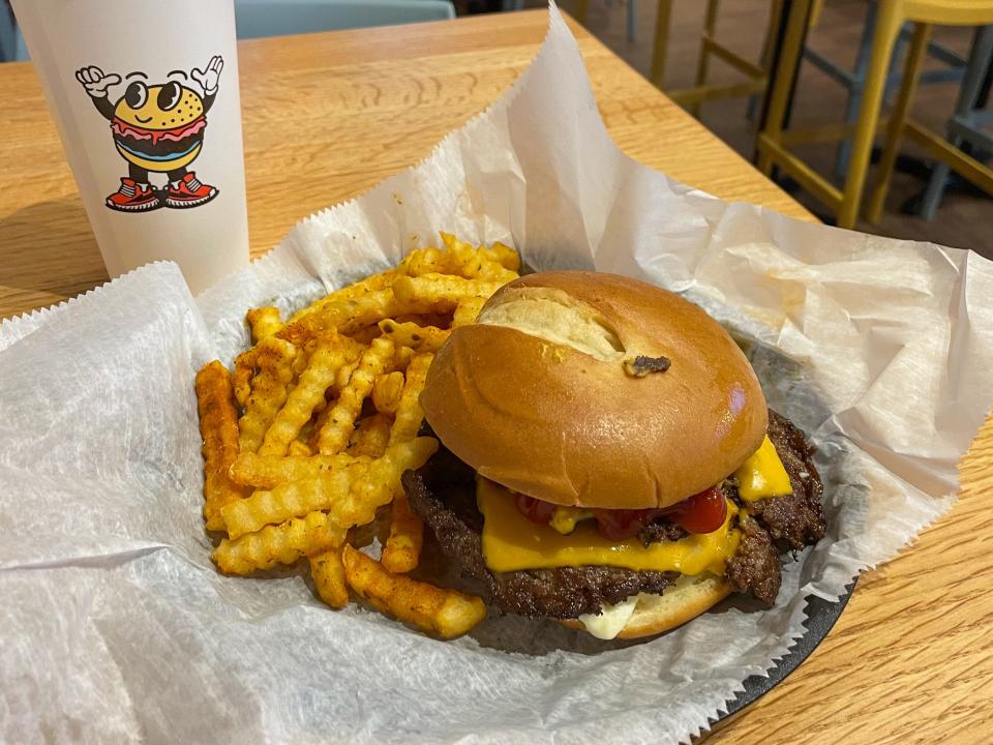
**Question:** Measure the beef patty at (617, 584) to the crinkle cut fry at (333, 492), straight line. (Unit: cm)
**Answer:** Approx. 9.3 centimetres

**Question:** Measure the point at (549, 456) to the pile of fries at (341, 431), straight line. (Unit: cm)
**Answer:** Approx. 8.2 centimetres

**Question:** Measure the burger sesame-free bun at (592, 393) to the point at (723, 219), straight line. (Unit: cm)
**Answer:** Approx. 13.0 centimetres

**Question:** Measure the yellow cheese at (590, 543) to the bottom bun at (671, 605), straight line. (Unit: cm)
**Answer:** Approx. 3.3 centimetres

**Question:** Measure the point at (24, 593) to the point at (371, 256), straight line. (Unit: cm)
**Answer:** Approx. 21.2 centimetres

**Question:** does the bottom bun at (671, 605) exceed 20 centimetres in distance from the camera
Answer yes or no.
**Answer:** Yes

